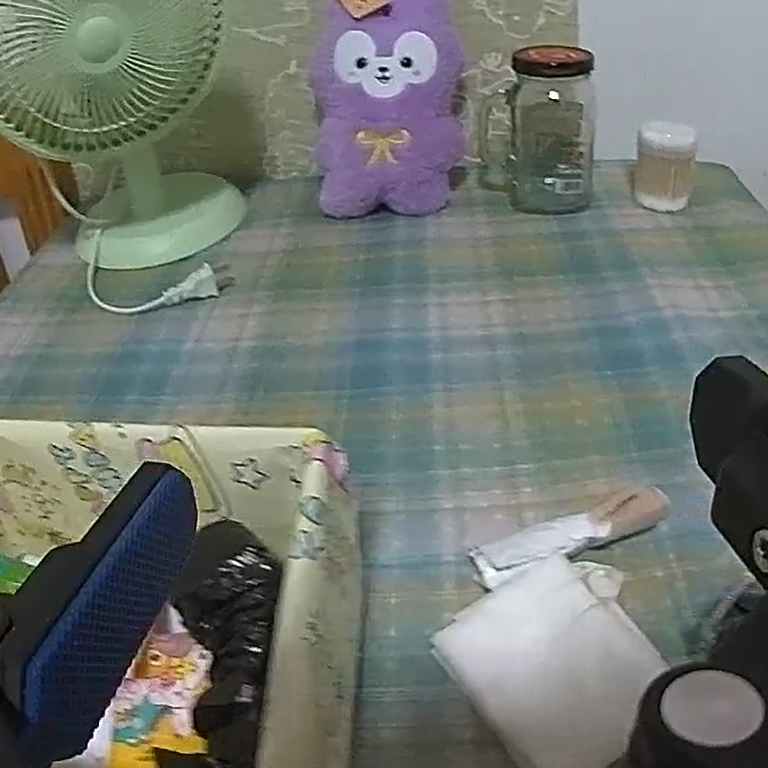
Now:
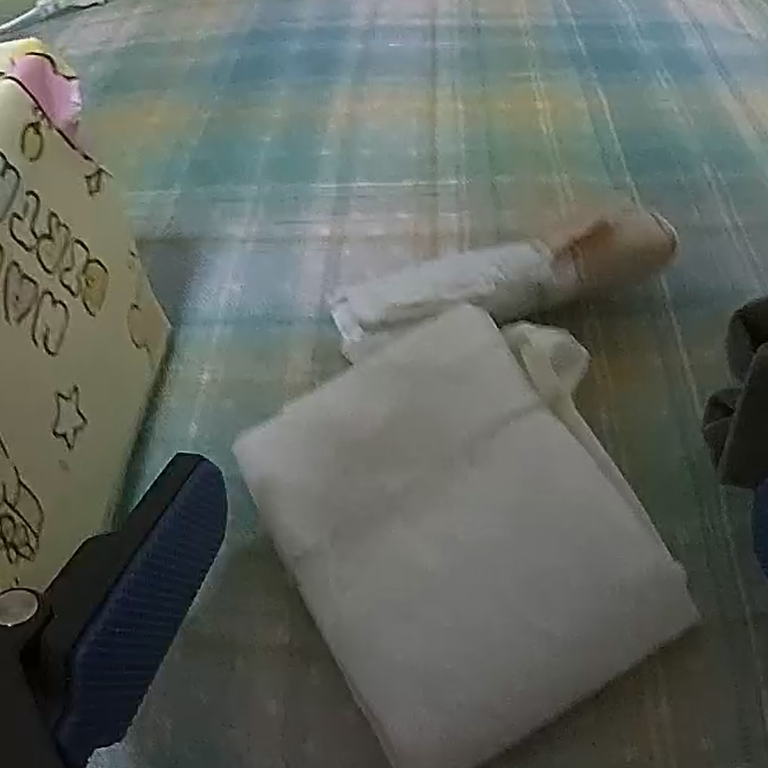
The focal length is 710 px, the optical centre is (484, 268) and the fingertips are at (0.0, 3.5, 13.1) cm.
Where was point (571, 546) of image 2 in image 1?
[624, 676]
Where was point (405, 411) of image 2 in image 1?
[530, 614]
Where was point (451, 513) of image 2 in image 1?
[562, 664]
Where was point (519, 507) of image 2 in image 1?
[596, 658]
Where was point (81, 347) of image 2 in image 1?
[350, 592]
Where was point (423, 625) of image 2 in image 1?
[552, 718]
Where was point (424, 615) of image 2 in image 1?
[552, 713]
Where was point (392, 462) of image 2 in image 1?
[526, 640]
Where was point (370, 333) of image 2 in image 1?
[499, 572]
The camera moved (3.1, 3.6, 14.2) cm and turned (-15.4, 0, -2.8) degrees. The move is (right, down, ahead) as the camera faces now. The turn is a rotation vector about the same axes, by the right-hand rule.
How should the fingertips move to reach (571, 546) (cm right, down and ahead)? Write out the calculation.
Same point in image 1: (624, 676)
Lens distortion: too large to triangulate
Depth ≈ 13.3 cm
Right of the camera ≈ 1.7 cm
Down from the camera ≈ 5.5 cm
From the fingertips = (right, down, depth) − fingertips = (1.7, 5.5, 13.3) − (0.0, 3.5, 13.1) = (1.7, 2.0, 0.2) cm
Between the fingers? no
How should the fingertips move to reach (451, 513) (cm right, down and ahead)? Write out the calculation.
Same point in image 1: (562, 664)
Lens distortion: too large to triangulate
Depth ≈ 13.6 cm
Right of the camera ≈ -0.7 cm
Down from the camera ≈ 4.9 cm
From the fingertips = (right, down, depth) − fingertips = (-0.7, 4.9, 13.6) − (0.0, 3.5, 13.1) = (-0.7, 1.4, 0.5) cm
Between the fingers? maybe
